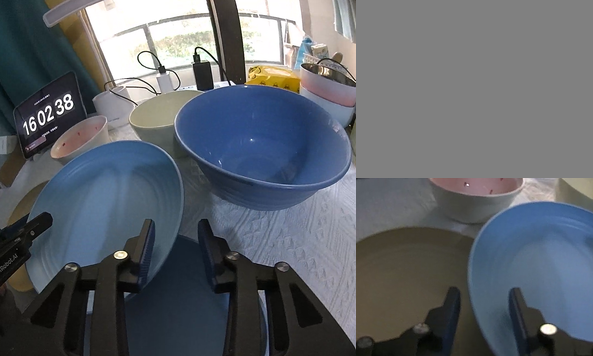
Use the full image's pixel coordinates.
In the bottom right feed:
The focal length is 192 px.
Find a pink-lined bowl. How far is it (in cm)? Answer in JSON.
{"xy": [473, 181], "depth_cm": 26.8}
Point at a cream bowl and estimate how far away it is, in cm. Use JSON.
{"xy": [587, 190], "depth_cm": 27.6}
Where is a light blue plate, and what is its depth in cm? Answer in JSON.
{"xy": [571, 278], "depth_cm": 16.6}
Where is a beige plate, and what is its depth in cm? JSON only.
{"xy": [384, 281], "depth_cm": 15.5}
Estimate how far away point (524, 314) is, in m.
0.093
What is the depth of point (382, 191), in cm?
25.7
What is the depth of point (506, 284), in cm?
14.4
